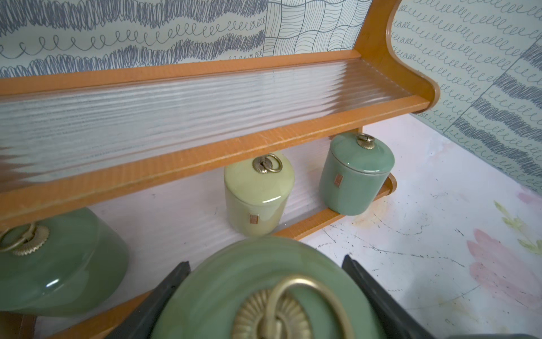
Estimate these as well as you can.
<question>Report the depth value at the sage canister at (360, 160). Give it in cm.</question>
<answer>22.7 cm</answer>
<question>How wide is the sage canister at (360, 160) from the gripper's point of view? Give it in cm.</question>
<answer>7.4 cm</answer>
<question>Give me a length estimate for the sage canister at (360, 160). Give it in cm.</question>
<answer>10.7 cm</answer>
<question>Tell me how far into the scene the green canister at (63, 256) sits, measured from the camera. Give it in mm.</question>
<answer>146 mm</answer>
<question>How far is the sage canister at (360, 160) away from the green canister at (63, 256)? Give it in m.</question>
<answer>0.289 m</answer>
